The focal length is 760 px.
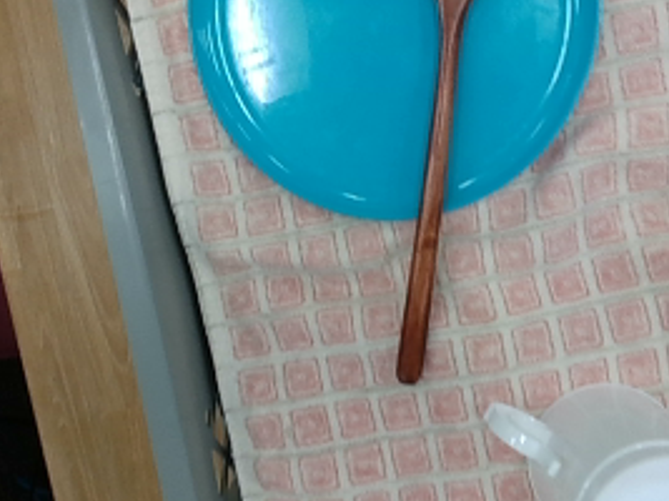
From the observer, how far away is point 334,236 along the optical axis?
1.172ft

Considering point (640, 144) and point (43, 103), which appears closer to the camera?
point (640, 144)

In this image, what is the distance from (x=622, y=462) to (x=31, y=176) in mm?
358

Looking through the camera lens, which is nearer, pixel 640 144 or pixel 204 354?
pixel 640 144

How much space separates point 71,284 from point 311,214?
0.605 feet

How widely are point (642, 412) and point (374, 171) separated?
0.15 meters

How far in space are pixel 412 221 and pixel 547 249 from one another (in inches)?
2.46

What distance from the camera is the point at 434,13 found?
333 mm

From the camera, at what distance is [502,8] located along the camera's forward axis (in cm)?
32.8

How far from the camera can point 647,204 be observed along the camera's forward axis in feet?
1.12

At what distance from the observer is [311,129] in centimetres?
34.8

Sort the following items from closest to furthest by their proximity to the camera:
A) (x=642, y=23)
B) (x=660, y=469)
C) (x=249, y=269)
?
(x=660, y=469) → (x=642, y=23) → (x=249, y=269)

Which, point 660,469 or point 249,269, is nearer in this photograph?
point 660,469

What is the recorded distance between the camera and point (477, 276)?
1.139 ft

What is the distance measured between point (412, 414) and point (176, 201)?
149 millimetres

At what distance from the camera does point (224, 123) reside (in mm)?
349

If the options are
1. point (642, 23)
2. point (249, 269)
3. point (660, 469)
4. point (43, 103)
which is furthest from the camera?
point (43, 103)

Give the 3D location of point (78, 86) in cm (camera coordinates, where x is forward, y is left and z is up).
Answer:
(33.3, 10.8, 7.0)

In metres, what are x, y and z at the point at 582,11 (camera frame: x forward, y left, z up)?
(0.320, -0.105, 0.101)

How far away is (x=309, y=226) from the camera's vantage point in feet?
1.18

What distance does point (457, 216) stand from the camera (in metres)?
0.35

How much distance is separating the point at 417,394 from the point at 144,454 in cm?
20.0

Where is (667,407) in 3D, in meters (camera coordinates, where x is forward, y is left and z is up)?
(0.348, -0.153, -0.072)
